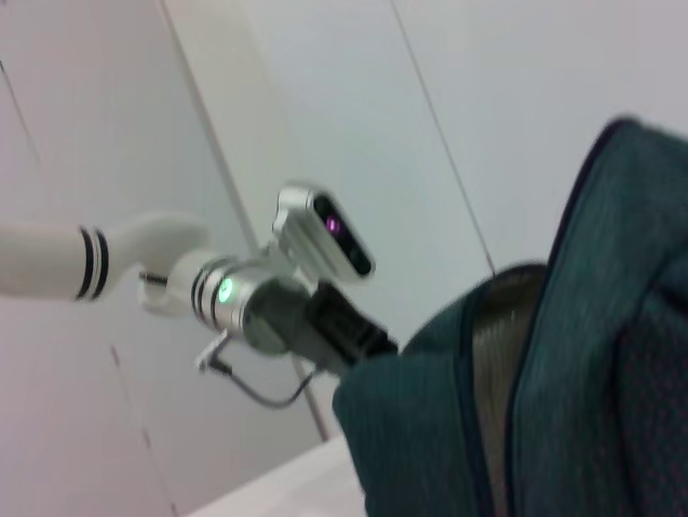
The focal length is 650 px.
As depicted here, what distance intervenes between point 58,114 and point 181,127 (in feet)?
0.838

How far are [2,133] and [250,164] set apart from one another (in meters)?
0.524

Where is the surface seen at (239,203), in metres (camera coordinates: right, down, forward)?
(-0.241, -0.126, 1.510)

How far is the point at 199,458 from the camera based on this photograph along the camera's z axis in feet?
4.790

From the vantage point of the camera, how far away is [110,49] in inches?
57.99

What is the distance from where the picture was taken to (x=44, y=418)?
1.378 m

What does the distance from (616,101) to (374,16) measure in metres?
0.359

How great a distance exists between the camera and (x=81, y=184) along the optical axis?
4.697 ft

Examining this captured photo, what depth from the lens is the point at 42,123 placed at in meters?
1.419

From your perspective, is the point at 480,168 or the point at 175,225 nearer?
the point at 175,225

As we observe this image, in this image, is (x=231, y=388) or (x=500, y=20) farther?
(x=231, y=388)

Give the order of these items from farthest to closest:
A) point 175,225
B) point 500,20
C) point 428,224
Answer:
point 428,224, point 500,20, point 175,225

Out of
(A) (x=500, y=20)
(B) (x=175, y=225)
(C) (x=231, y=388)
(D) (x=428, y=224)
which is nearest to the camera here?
(B) (x=175, y=225)

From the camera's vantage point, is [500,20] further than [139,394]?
No

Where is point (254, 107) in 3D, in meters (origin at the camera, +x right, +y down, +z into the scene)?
(-0.171, -0.288, 1.256)

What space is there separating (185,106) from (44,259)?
1.095 metres

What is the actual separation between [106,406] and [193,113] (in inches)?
26.65

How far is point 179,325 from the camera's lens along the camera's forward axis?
1.466 meters

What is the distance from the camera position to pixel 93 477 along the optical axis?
4.577 ft

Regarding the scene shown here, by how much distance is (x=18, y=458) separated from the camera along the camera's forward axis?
1.358m

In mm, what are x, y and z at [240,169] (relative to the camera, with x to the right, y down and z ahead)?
(-227, -195, 1433)

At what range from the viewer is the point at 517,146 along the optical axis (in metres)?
0.712

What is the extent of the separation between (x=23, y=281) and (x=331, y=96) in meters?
0.609
